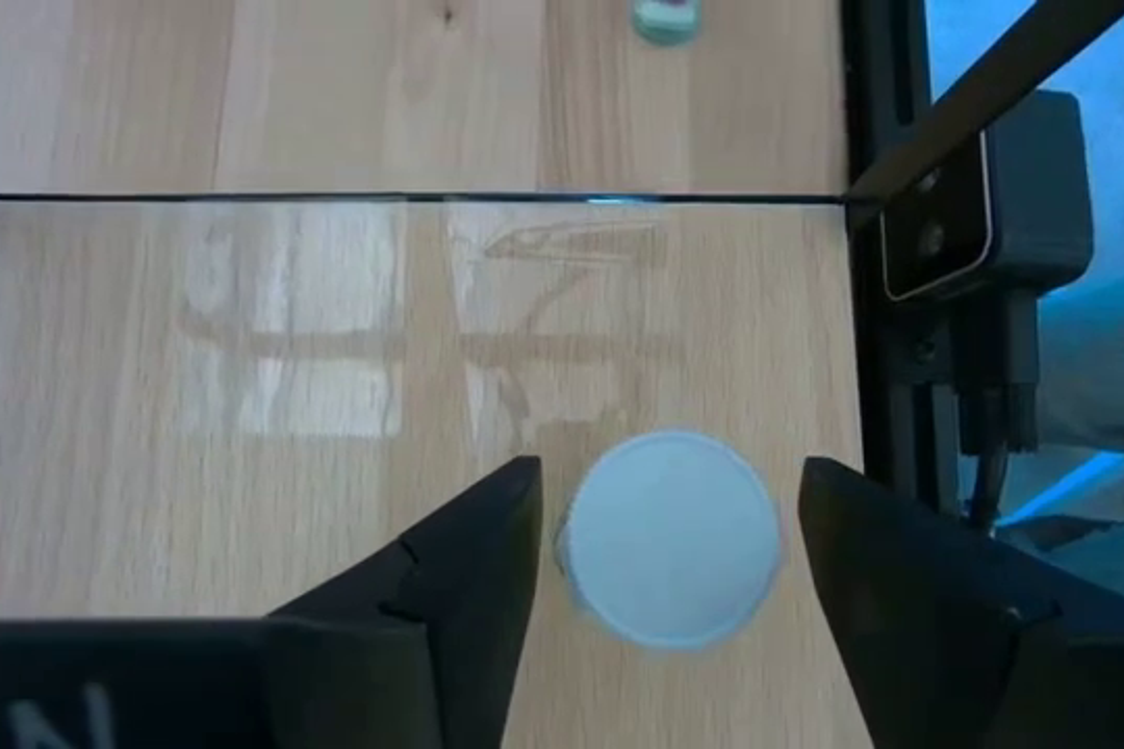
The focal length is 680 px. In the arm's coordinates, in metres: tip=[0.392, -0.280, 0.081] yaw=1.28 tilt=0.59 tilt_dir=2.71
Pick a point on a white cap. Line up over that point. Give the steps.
White cap: at (669, 550)
Spot straight below the gripper: (670, 498)
Offset right in the image ≈ -0.005 m
Offset up in the image ≈ -0.008 m
Image right, in the arm's axes = (cos(yaw), sin(yaw)) = (cos(1.28), sin(1.28)) = (0.287, 0.958)
Image up, in the arm's axes = (-sin(yaw), cos(yaw)) = (-0.958, 0.287)
Move = offset right × image right + offset up × image up = -0.005 × (0.287, 0.958) + (-0.008) × (-0.958, 0.287) = (0.006, -0.007) m
Target = tip + move = (0.392, -0.280) + (0.006, -0.007) = (0.398, -0.287) m
Distance to move = √(0.006² + (-0.007)²) = 0.009 m
Lined up before the move (within 0.02 m)? 0.009 < 0.02, so yes
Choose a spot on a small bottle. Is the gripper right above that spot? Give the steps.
Small bottle: at (673, 32)
Spot straight below the gripper: (670, 498)
Offset right in the image ≈ 0.018 m
Offset up in the image ≈ 0.154 m
Image right, in the arm's axes = (cos(yaw), sin(yaw)) = (cos(1.28), sin(1.28)) = (0.287, 0.958)
Image up, in the arm's axes = (-sin(yaw), cos(yaw)) = (-0.958, 0.287)
Move = offset right × image right + offset up × image up = 0.018 × (0.287, 0.958) + 0.154 × (-0.958, 0.287) = (-0.142, 0.061) m
Target = tip + move = (0.392, -0.280) + (-0.142, 0.061) = (0.250, -0.219) m
Distance to move = √((-0.142)² + 0.061²) = 0.155 m
Lined up (within 0.02 m)? 0.155 ≥ 0.02, so no
